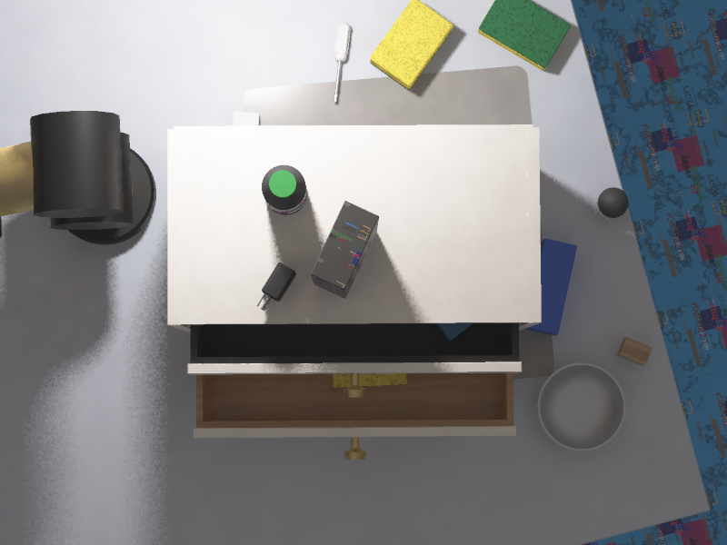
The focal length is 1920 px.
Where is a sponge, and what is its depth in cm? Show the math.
Pixel: (411, 44)
Edge pixels: (388, 76), (434, 11)
Apparent span = sqrt((434 - 388)^2 + (76 - 11)^2) = 80 px
Physical span: about 10.4 cm
Distance from the camera = focal length * physical span / apparent span = 1920 * 10.4 / 80 = 249.6 cm
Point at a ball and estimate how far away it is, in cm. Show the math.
Pixel: (612, 203)
Edge pixels: (602, 213), (623, 192)
Apparent span = sqrt((623 - 602)^2 + (213 - 192)^2) = 30 px
Physical span: about 3.8 cm
Distance from the camera = focal length * physical span / apparent span = 1920 * 3.8 / 30 = 243.2 cm
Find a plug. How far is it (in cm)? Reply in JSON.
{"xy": [277, 284], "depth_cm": 218.4}
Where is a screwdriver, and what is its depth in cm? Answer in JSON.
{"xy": [341, 50], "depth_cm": 249.7}
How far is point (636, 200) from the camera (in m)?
3.176
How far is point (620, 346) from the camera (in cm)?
249.1
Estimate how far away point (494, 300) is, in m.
2.221
